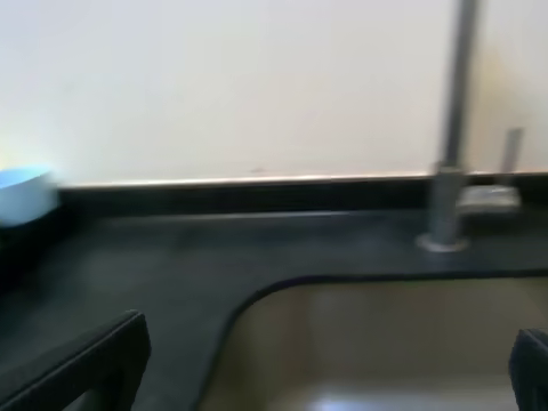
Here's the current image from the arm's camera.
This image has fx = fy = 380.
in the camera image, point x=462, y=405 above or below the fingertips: Below.
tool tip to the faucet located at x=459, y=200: 326 mm.
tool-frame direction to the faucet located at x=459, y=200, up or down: Down.
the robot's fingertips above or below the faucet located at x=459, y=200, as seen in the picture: Below.
